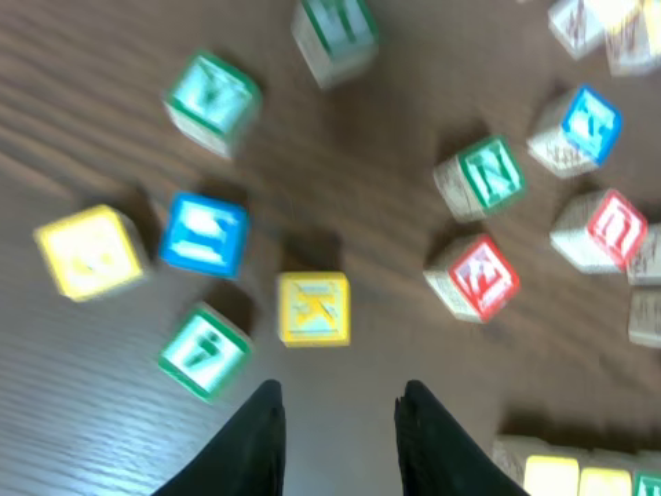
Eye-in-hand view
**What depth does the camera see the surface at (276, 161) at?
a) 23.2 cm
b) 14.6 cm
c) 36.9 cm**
a

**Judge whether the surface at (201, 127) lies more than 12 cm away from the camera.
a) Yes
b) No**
a

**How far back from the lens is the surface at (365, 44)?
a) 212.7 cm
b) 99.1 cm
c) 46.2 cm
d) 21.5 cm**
d

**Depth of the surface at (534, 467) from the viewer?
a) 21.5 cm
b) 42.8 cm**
a

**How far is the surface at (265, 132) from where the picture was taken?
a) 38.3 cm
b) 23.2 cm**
b

